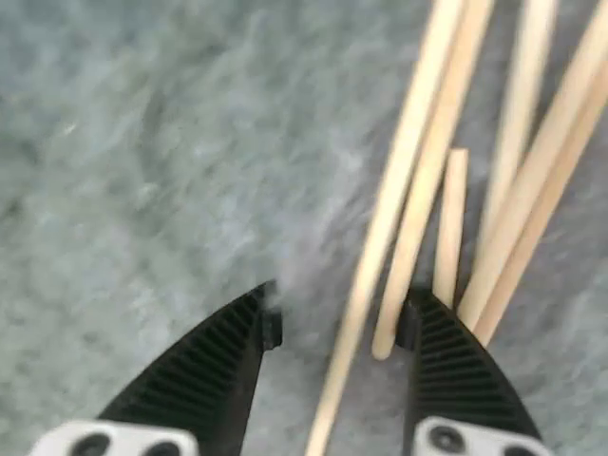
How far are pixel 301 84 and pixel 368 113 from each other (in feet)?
0.062

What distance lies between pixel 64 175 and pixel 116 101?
25 millimetres

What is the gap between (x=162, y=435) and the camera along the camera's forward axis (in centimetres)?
7.3

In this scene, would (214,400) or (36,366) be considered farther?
(36,366)

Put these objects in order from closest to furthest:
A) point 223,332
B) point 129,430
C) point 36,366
point 129,430 < point 223,332 < point 36,366

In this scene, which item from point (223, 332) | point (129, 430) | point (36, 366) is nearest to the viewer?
point (129, 430)

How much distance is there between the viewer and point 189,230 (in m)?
0.121

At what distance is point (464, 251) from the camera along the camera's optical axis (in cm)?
13.1

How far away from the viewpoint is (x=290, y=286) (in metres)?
0.131

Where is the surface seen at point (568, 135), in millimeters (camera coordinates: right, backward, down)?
(68, -110, -23)

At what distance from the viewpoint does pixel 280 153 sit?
0.114 meters

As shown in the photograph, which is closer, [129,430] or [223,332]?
[129,430]

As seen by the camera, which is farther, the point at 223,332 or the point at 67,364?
the point at 67,364

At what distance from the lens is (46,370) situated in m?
0.136

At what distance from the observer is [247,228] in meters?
0.122

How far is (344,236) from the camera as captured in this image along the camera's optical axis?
126 mm

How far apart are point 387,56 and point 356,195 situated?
0.120 feet

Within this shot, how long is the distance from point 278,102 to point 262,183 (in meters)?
0.022

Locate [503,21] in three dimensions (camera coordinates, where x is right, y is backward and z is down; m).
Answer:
(0.050, -0.106, -0.050)

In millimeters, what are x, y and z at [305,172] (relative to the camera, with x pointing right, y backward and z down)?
(2, -117, -14)

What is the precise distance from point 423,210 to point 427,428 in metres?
0.062

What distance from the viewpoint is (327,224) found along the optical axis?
124 mm

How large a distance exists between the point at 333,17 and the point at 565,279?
107 mm
